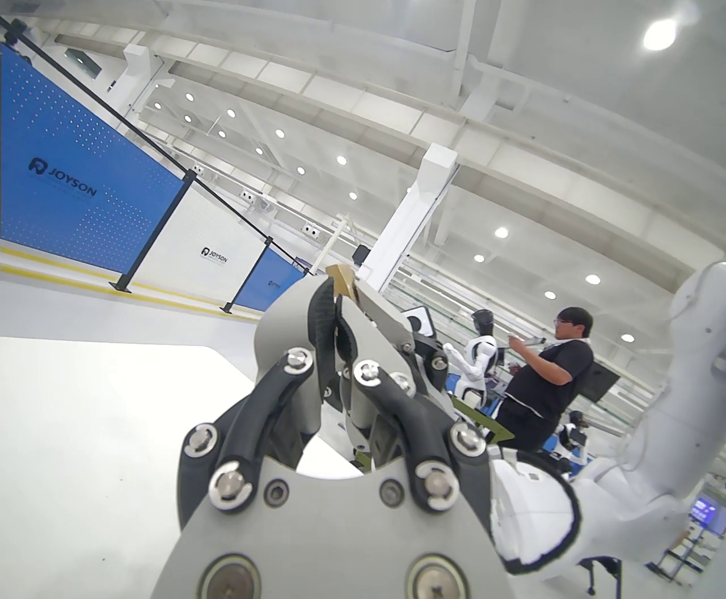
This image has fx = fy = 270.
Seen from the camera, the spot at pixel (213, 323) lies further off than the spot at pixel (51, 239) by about 1.20m.
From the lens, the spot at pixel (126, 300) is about 2.07m away.
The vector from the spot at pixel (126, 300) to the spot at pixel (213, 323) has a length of 0.86m.
